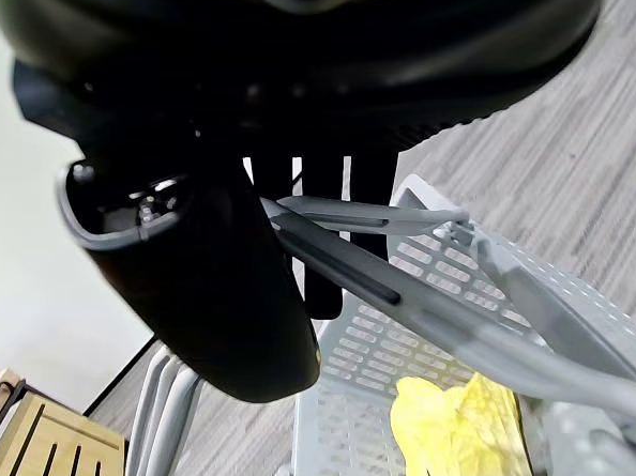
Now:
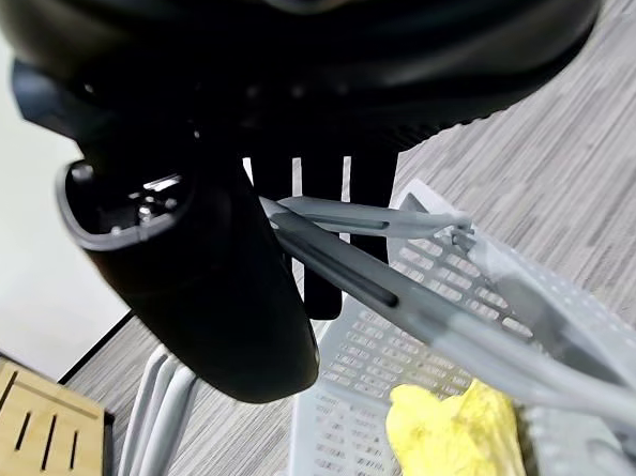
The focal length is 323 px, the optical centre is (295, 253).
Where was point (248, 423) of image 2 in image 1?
[261, 445]
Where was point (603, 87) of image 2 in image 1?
[584, 96]
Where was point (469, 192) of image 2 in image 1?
[461, 207]
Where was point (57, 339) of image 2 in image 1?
[81, 372]
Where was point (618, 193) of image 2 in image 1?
[600, 200]
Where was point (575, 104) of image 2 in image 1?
[558, 115]
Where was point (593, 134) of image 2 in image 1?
[576, 143]
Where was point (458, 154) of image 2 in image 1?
[450, 170]
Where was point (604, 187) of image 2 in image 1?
[587, 195]
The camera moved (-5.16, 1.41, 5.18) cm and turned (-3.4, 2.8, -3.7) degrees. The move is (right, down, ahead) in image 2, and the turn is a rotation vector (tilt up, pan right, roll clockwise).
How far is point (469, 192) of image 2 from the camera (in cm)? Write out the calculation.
In image 1: (461, 207)
Lens distortion: small
Corrected for the turn = (461, 207) rotated by (3.4, -2.8, 3.7) degrees = (446, 199)
Shift in x = 446 - 469 = -23 px
Pixels from centre = 446 - 295 = 151 px
Depth = (focal length * move right - pixels from centre * move ahead) / shift = (323 * (-5.16) - 151 * 5.18) / (-23) = (-1666.68 - 782.18) / (-23) = -2448.86 / (-23) = 106.5 cm
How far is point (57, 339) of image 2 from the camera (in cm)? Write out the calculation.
In image 1: (81, 372)
Lens distortion: small
Corrected for the turn = (81, 372) rotated by (3.4, -2.8, 3.7) degrees = (55, 340)
Shift in x = 55 - 57 = -2 px, too small to triangulate
Depth by eye ~ 202.5 cm
